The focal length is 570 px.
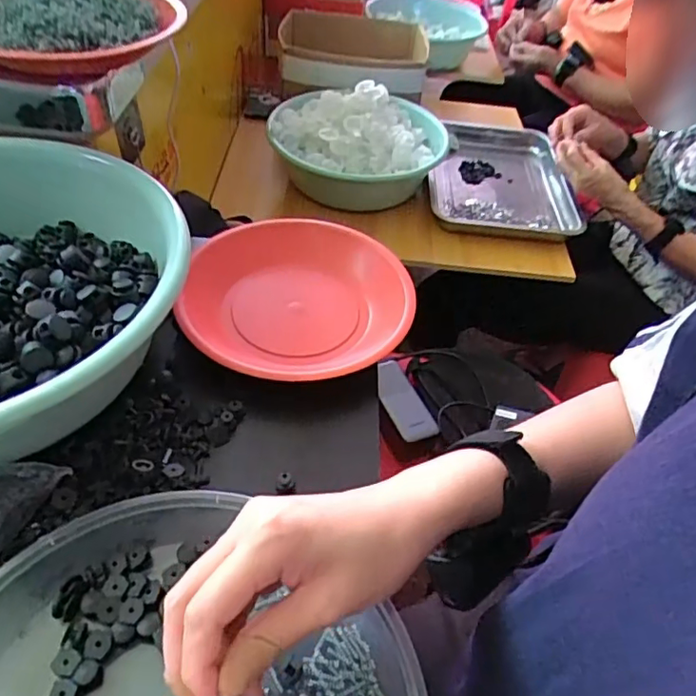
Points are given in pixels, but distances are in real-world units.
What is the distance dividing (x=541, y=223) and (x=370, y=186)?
1.051ft

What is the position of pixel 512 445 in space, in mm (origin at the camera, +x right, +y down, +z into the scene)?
(92, 55, 323)

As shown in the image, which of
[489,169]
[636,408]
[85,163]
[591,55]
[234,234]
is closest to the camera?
[636,408]

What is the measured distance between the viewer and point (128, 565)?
326 millimetres

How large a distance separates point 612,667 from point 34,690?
27.6 cm

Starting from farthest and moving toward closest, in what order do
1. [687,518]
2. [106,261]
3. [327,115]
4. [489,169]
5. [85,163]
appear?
[489,169] > [327,115] > [85,163] > [106,261] > [687,518]

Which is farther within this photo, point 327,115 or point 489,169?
point 489,169

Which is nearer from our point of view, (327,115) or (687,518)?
(687,518)

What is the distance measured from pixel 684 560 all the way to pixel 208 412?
1.017 ft

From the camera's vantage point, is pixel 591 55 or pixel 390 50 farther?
pixel 591 55

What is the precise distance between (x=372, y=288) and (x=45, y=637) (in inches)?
13.48

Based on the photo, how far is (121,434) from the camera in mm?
389

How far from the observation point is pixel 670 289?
42.54 inches

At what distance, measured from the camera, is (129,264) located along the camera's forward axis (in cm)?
42.5

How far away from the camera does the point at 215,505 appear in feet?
1.091

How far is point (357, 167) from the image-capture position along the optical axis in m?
0.958

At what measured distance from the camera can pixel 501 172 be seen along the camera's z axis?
1.152 metres

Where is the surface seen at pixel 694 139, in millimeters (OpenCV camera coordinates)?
(600, -361, 995)

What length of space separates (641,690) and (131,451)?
31.2cm

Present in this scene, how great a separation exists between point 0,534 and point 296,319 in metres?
0.260

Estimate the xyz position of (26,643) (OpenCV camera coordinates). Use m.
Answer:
(-0.172, 0.158, 0.308)

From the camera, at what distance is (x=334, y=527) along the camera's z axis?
0.813ft

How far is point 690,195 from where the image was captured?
1.002 meters
